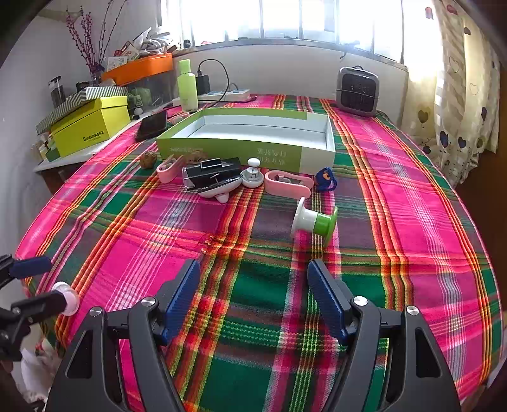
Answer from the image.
Query: In actual dimensions, is the small grey heater at column 356, row 85 or the pink clip at column 275, row 186 shorter in length? Answer in JSON.
Result: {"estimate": "pink clip"}
Query: Tell me whether the small grey heater at column 356, row 85 has to head closer to the camera or farther from the camera to reach the pink clip at column 275, row 186. Answer in JSON.
Result: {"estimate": "closer"}
Query: To reach the yellow box at column 95, row 122, does the small grey heater at column 356, row 85 need to go left or right, judging by the image? Answer in JSON.
Result: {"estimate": "left"}
